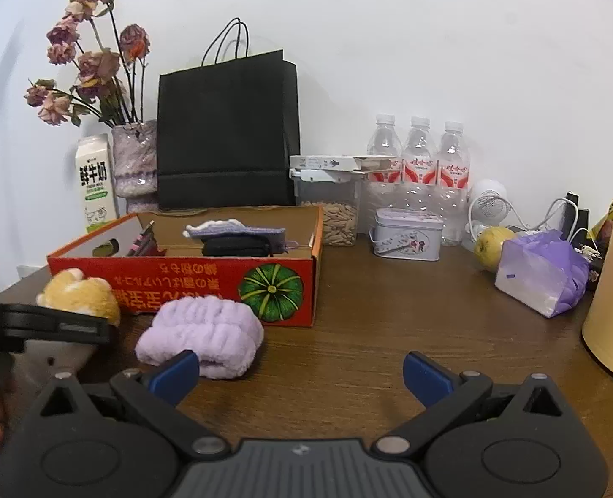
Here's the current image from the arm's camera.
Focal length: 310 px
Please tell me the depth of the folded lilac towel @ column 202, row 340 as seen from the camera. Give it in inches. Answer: Maybe 7.9 inches.
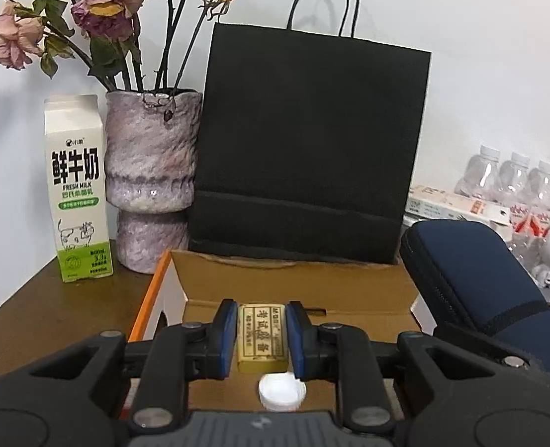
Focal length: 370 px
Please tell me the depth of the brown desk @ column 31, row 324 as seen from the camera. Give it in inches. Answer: Maybe 13.4 inches.
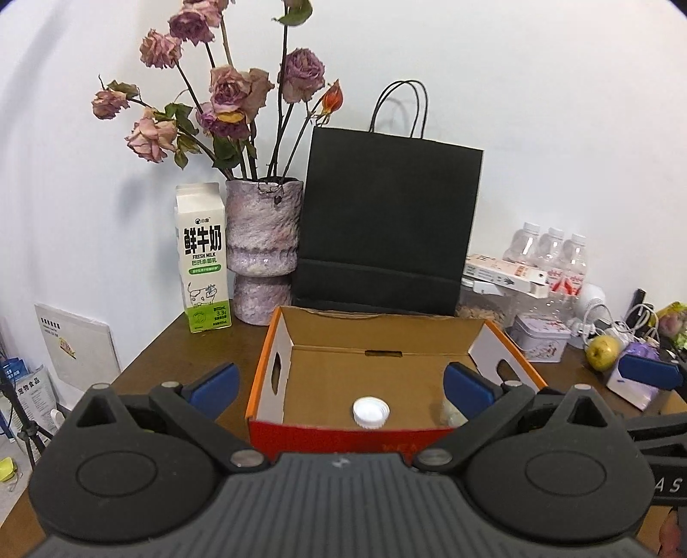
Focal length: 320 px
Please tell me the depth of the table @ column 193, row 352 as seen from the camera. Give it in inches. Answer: Maybe 17.1 inches.
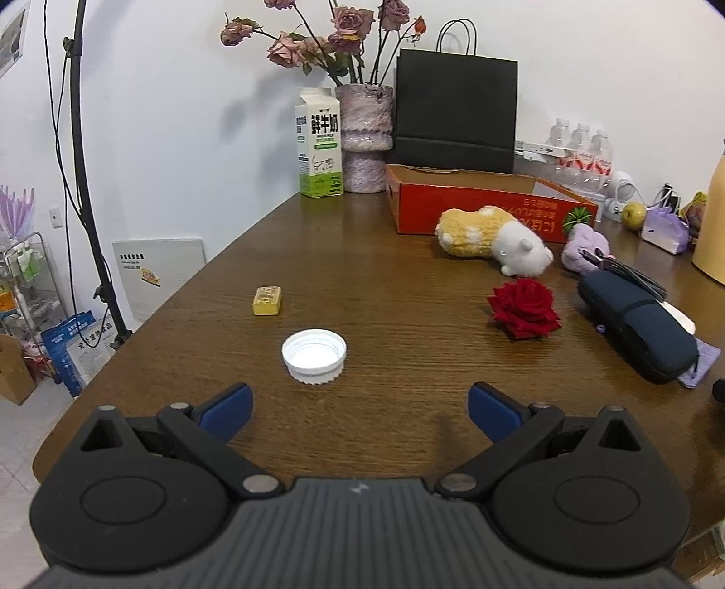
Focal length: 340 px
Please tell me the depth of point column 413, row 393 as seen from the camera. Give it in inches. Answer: Maybe 8.0 inches.
